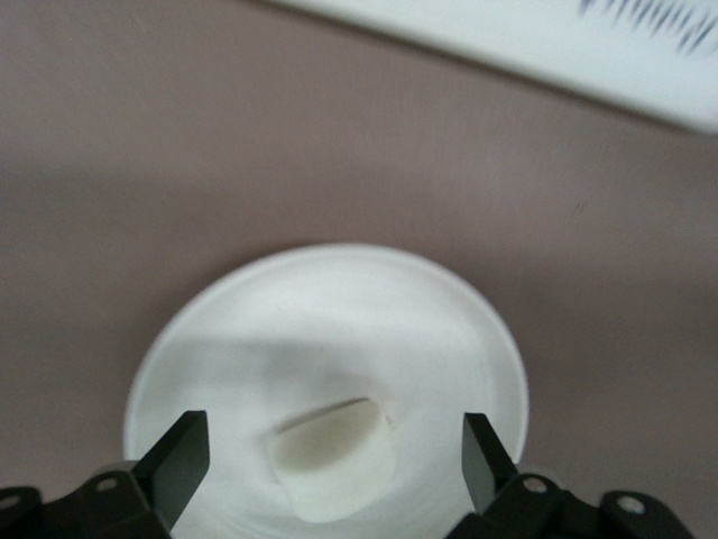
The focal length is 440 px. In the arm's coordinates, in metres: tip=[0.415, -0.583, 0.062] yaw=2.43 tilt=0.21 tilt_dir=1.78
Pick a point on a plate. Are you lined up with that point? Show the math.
Plate: at (226, 326)
Where the gripper would land: (323, 376)
Offset right in the picture ≈ -0.044 m
Offset up in the picture ≈ 0.031 m
Picture right, in the arm's axes = (cos(yaw), sin(yaw)) = (cos(2.43), sin(2.43)) = (-0.757, 0.653)
Picture up, in the arm's axes = (-sin(yaw), cos(yaw)) = (-0.653, -0.757)
Move = offset right * picture right + offset up * picture up = -0.044 * (-0.757, 0.653) + 0.031 * (-0.653, -0.757) = (0.013, -0.052) m
New position = tip + move = (0.415, -0.583) + (0.013, -0.052) = (0.428, -0.635) m
Distance to move = sqrt(0.013^2 + (-0.052)^2) = 0.054 m
Lined up (within 0.02 m)? 0.054 >= 0.02, so no
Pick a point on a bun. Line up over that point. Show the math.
Bun: at (333, 458)
Where the gripper would land: (323, 376)
Offset right in the picture ≈ 0.002 m
Offset up in the picture ≈ -0.036 m
Picture right, in the arm's axes = (cos(yaw), sin(yaw)) = (cos(2.43), sin(2.43)) = (-0.757, 0.653)
Picture up, in the arm's axes = (-sin(yaw), cos(yaw)) = (-0.653, -0.757)
Move = offset right * picture right + offset up * picture up = 0.002 * (-0.757, 0.653) + (-0.036) * (-0.653, -0.757) = (0.022, 0.029) m
New position = tip + move = (0.415, -0.583) + (0.022, 0.029) = (0.437, -0.554) m
Distance to move = sqrt(0.022^2 + 0.029^2) = 0.036 m
Lined up before the move (within 0.02 m)? 0.036 >= 0.02, so no
